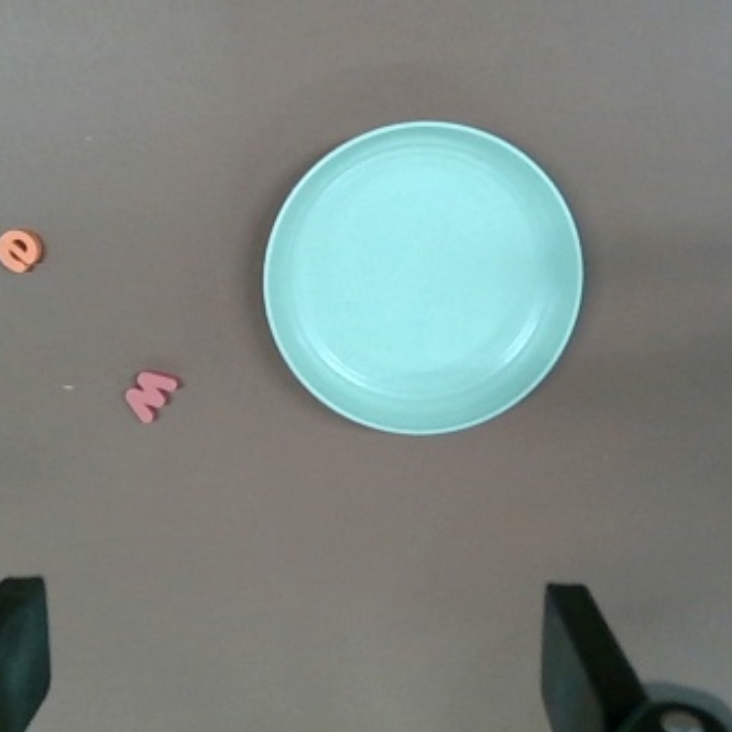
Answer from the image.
(1) Please work out how wide the green plate at (x=423, y=277) is. Give it in inches. Reply in plain English.
Solution: About 7.8 inches.
